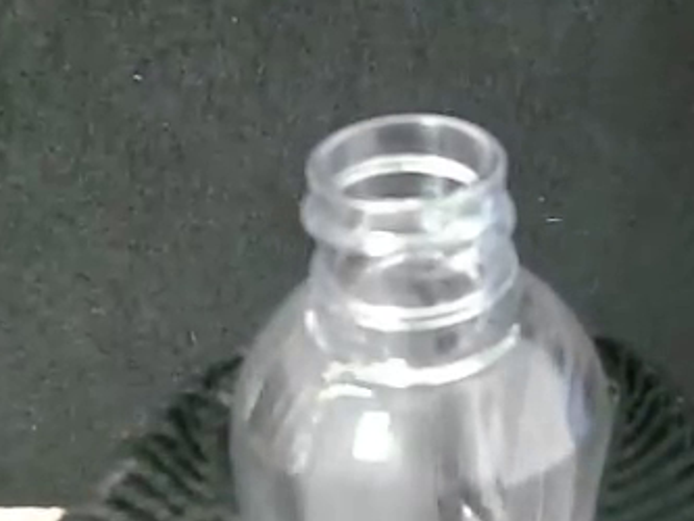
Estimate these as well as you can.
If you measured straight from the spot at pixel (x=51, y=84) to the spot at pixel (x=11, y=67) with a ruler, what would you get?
I get 0.3 in.

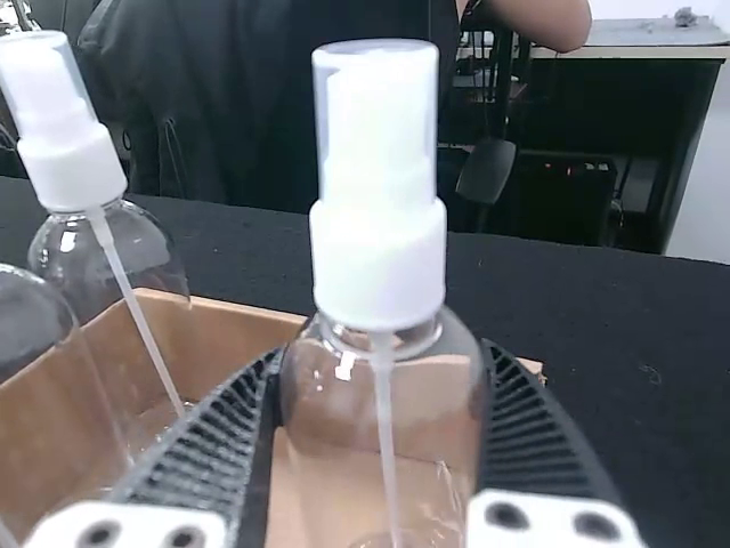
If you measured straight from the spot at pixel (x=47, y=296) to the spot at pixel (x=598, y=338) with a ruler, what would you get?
I get 8.3 in.

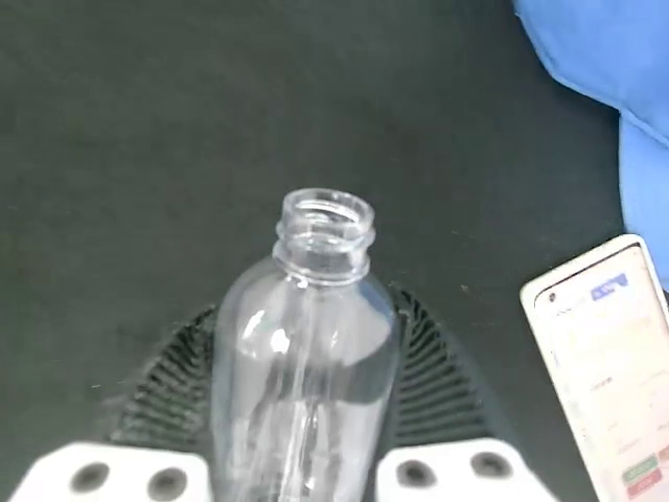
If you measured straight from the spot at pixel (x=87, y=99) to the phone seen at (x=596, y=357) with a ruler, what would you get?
I get 11.0 in.

